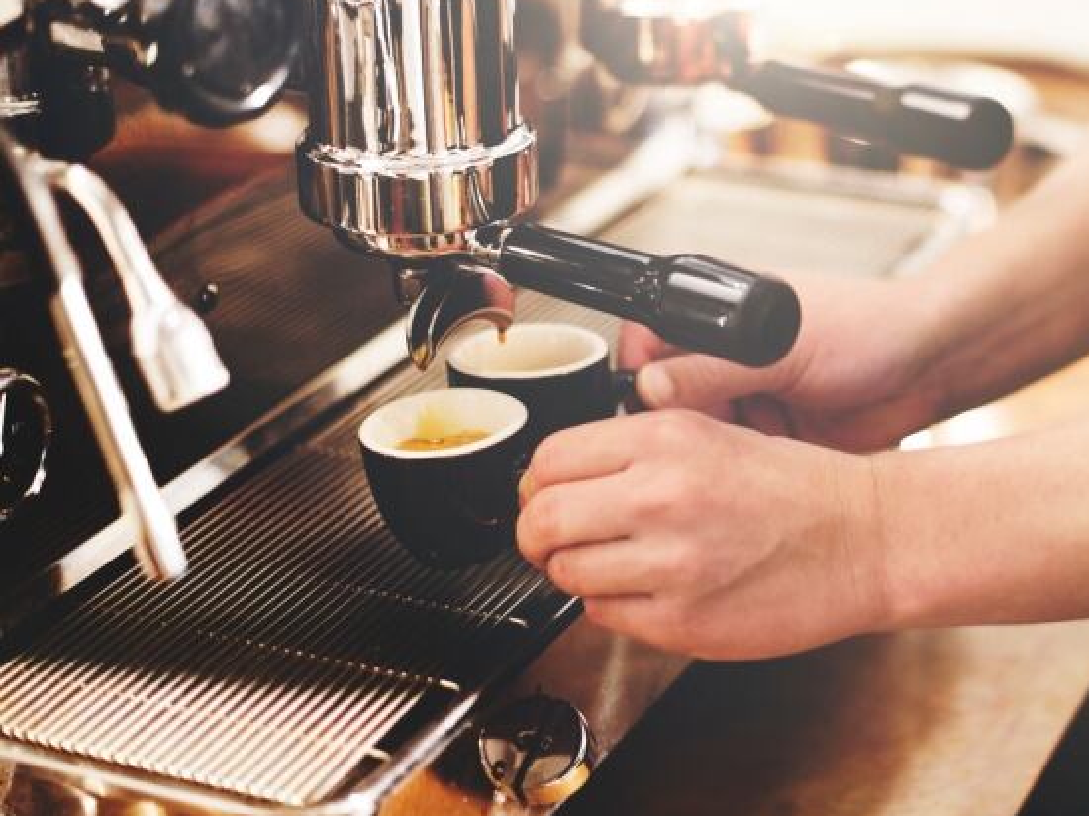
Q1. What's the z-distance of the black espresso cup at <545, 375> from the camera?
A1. 40.9 inches

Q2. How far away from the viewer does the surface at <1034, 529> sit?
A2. 36.5 inches

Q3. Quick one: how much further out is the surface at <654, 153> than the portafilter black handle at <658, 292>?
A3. 20.7 inches

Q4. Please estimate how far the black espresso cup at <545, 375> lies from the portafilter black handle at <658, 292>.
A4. 5.7 inches

